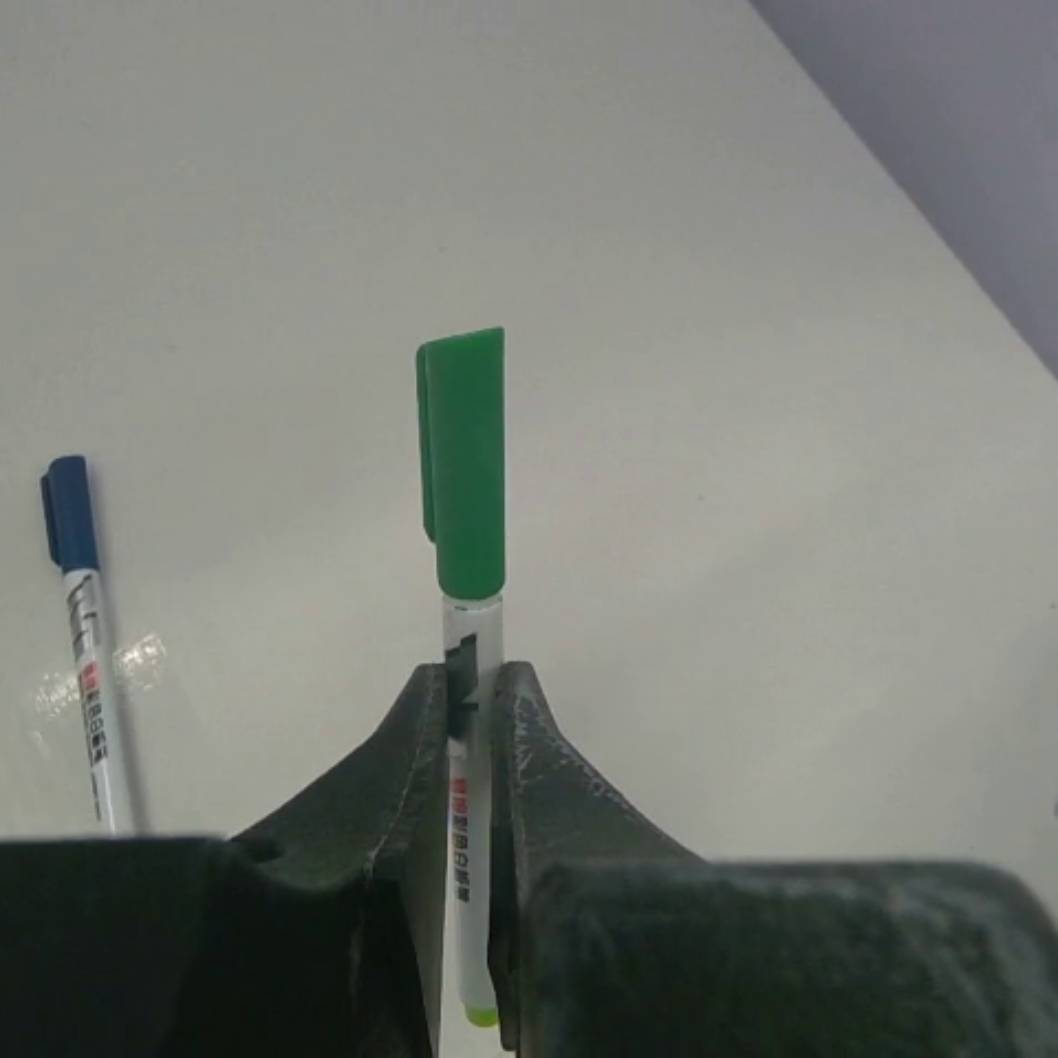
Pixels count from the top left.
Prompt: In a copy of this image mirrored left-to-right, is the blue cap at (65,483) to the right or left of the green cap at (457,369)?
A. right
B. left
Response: A.

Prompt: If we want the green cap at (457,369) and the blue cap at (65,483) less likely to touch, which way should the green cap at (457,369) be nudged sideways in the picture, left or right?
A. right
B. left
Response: A.

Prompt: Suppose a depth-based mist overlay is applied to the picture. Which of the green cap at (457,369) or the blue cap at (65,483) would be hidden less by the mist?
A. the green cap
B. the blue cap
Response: A.

